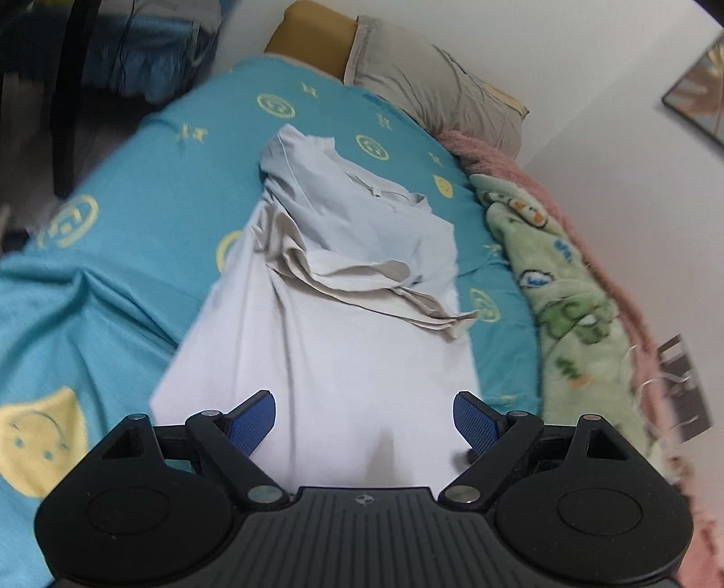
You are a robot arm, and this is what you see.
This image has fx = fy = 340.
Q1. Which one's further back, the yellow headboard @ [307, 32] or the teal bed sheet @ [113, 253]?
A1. yellow headboard

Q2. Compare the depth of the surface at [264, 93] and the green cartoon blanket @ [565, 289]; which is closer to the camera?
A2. surface at [264, 93]

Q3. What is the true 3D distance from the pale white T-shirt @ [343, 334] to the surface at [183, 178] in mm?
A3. 245

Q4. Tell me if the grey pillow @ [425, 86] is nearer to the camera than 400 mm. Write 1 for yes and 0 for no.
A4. 0

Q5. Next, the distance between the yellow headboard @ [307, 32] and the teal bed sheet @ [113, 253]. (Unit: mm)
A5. 945

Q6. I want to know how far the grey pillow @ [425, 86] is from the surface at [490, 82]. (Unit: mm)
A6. 380

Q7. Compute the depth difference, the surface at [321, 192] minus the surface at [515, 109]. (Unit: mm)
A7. -663

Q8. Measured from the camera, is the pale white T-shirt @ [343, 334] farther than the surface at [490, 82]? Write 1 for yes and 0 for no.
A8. 0

